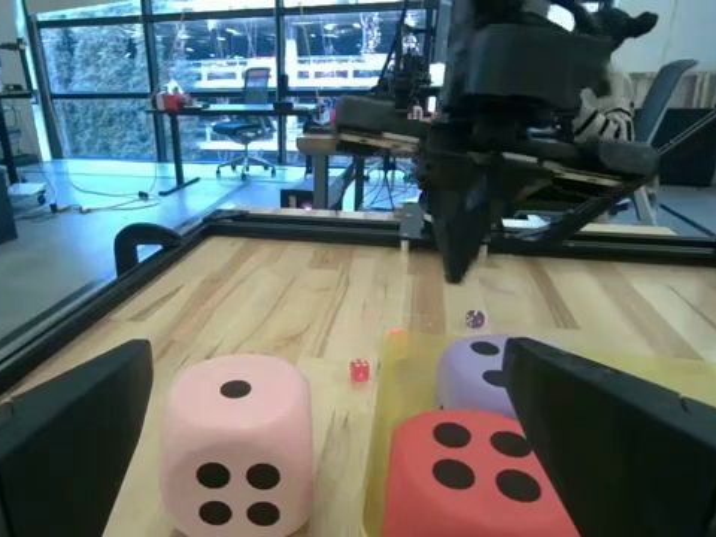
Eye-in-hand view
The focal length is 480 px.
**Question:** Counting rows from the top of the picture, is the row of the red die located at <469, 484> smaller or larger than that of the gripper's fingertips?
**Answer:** Larger.

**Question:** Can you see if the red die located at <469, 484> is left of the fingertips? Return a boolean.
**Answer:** False

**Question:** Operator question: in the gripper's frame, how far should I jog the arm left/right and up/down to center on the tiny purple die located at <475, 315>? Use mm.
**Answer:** Right by 177 millimetres / down by 154 millimetres.

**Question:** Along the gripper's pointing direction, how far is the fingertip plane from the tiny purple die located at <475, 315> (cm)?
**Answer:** 35.3 centimetres.

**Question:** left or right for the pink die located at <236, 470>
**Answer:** Left.

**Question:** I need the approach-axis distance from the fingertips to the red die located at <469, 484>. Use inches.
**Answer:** 2.5 inches.

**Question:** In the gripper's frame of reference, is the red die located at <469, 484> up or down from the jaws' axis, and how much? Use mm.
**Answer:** Down by 98 millimetres.

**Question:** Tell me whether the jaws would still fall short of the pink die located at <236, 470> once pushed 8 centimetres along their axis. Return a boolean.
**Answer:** True

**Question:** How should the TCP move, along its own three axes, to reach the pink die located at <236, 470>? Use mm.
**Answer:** Left by 39 millimetres / down by 126 millimetres / forward by 103 millimetres.

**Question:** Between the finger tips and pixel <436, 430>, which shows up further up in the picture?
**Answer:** The finger tips.

